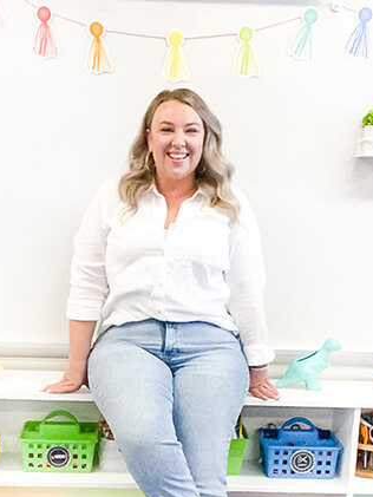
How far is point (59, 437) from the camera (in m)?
2.150
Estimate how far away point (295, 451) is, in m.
2.178
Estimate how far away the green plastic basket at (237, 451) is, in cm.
215.6
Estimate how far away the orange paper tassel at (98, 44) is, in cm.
213.5
